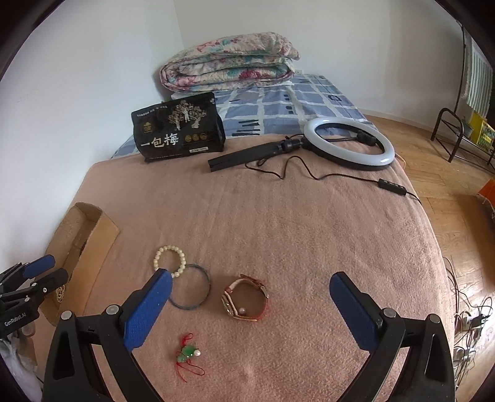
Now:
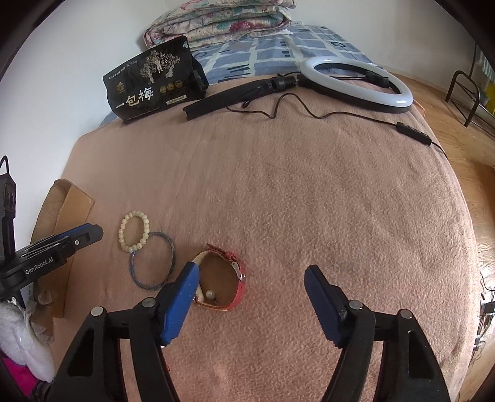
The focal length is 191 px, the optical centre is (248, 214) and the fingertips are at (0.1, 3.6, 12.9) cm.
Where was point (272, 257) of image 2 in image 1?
[286, 284]
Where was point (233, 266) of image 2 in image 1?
[262, 289]
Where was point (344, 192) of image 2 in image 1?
[335, 238]
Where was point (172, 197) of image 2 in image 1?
[204, 237]
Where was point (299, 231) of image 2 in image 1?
[305, 265]
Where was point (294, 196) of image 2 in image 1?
[301, 241]
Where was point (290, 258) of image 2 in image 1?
[299, 284]
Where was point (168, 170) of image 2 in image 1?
[199, 214]
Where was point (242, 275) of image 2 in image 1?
[268, 295]
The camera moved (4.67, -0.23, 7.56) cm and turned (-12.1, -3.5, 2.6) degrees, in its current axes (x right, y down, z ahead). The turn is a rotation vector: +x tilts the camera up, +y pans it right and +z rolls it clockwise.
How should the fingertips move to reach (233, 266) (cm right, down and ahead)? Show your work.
Same point in image 1: (262, 289)
Lens distortion: small
With the camera's turn undone = (262, 289) rotated by (12.1, 3.5, -2.6) degrees = (275, 245)
Shift in x = 275 - 233 = 42 px
Pixels from centre = 275 - 248 = 27 px
Depth = (focal length * move right - pixels from centre * move ahead) / shift = (191 * 4.67 - 27 * 7.56) / 42 = (891.97 - 204.12) / 42 = 687.85 / 42 = 16.4 cm
Right of the camera = (x - centre x) * depth / focal length = (233 - 248) * 16.4 / 191 = -1.3 cm
Down from the camera = (y - centre y) * depth / focal length = (266 - 214) * 16.4 / 191 = 4.5 cm
From the fingertips = (right, down, depth) - fingertips = (-1.3, 4.5, 16.4) - (0.1, 3.6, 12.9) = (-1.4, 0.9, 3.5) cm
If I closed now, would that point be between the fingertips? no
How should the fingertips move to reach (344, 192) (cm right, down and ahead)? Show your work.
Same point in image 1: (335, 238)
Lens distortion: small
With the camera's turn undone = (335, 238) rotated by (12.1, 3.5, -2.6) degrees = (349, 193)
Shift in x = 349 - 344 = 5 px, too small to triangulate
Depth by eye ~ 18.8 cm
Right of the camera ~ 10.4 cm
Down from the camera ~ -2.4 cm
From the fingertips = (right, down, depth) - fingertips = (10.4, -2.4, 18.8) - (0.1, 3.6, 12.9) = (10.3, -6.0, 5.9) cm
If I closed now, would that point be between the fingertips? no
